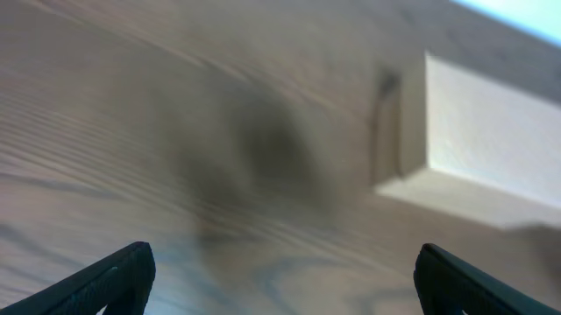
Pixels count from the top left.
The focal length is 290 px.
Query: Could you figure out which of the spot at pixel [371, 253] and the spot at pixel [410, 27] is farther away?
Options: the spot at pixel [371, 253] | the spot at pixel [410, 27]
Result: the spot at pixel [410, 27]
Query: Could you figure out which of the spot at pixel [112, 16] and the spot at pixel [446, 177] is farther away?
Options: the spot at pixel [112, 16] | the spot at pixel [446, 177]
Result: the spot at pixel [112, 16]
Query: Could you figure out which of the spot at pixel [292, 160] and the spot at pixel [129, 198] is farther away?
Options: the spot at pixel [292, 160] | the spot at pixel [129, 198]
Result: the spot at pixel [292, 160]
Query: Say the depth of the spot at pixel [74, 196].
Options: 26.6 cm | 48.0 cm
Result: 26.6 cm
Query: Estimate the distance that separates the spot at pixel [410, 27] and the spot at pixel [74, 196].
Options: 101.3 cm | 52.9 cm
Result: 52.9 cm
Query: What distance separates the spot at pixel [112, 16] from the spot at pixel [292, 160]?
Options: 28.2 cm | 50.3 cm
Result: 28.2 cm
